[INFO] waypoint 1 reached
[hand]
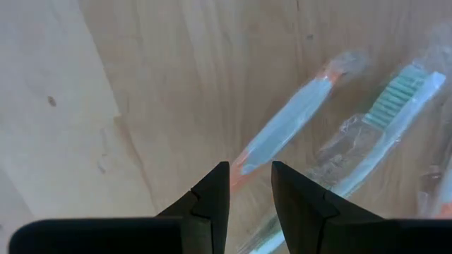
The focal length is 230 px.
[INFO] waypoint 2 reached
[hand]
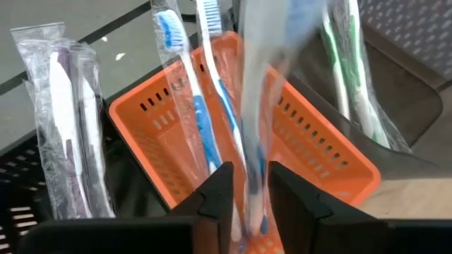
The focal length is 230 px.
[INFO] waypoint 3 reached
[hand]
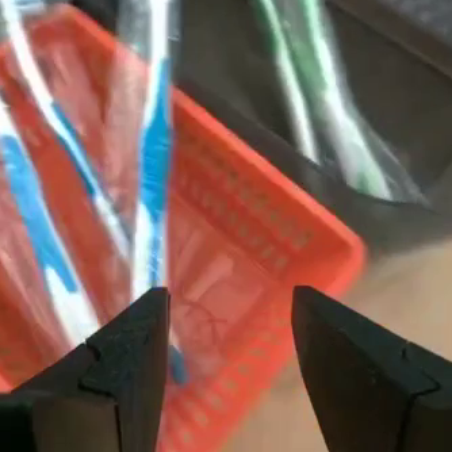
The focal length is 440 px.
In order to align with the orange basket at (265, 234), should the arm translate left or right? right
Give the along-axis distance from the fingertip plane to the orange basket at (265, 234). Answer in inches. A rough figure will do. around 3 inches
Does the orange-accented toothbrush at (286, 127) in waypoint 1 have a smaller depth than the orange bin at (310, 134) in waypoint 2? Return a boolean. true
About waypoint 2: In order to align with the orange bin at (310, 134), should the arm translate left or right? right
